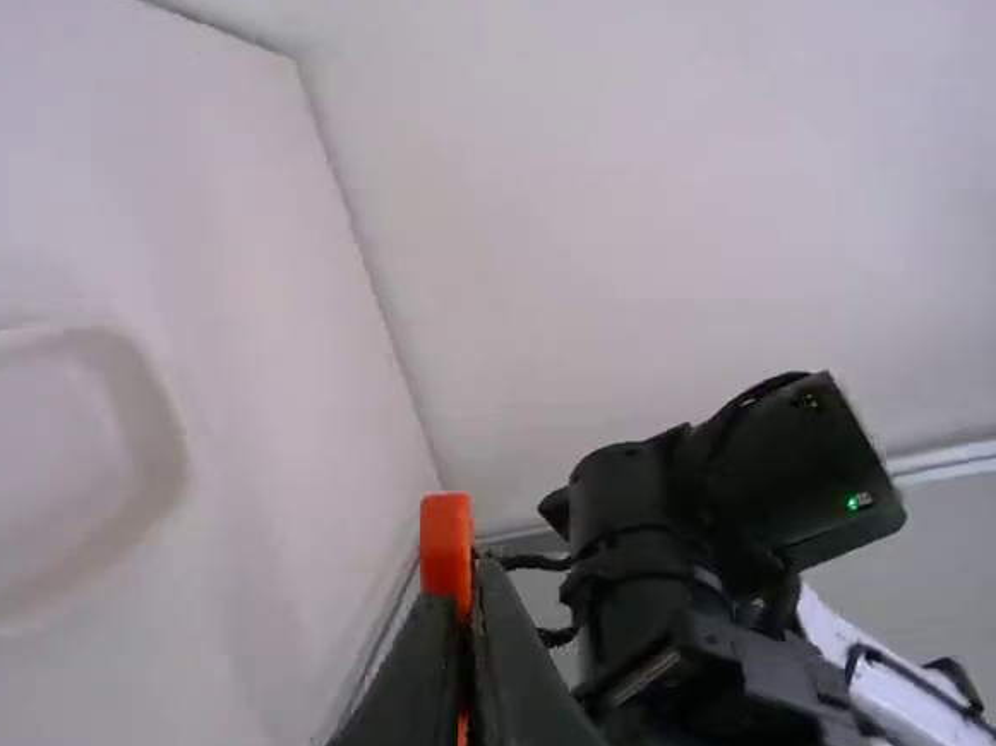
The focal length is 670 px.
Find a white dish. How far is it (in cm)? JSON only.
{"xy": [45, 460], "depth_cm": 39.7}
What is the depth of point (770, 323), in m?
0.94
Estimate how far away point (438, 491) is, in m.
1.05
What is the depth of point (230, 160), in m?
0.70
